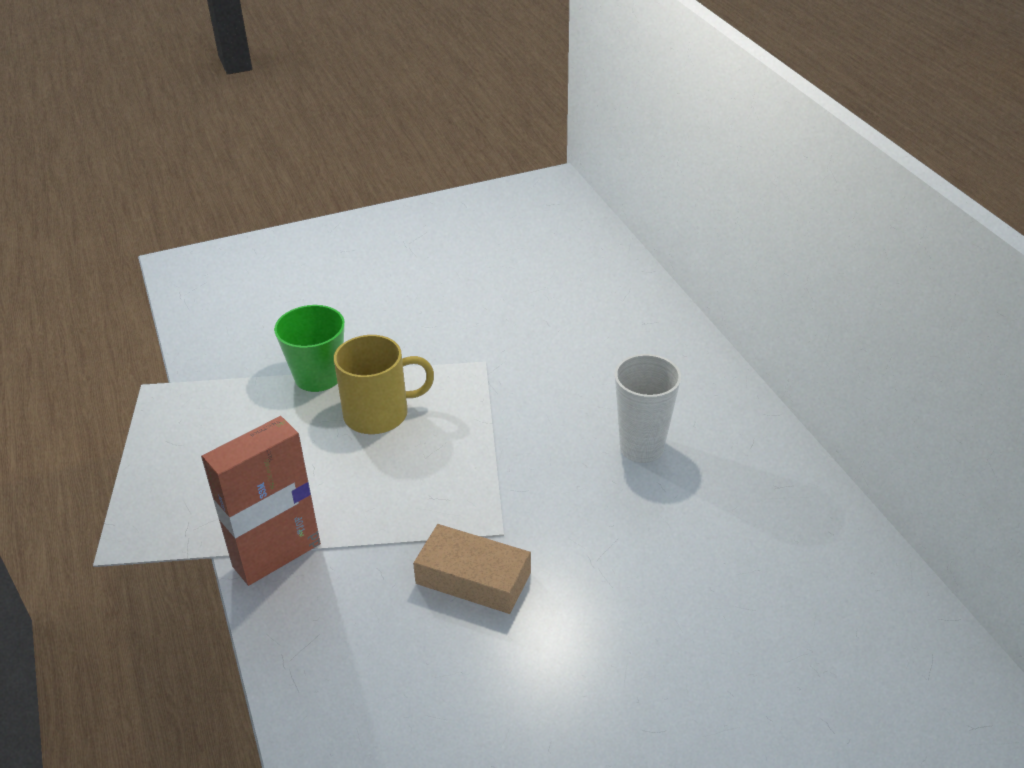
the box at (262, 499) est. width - 10 cm
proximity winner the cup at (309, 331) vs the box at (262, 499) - the box
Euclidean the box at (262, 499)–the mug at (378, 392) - 23 cm
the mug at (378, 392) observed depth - 129 cm
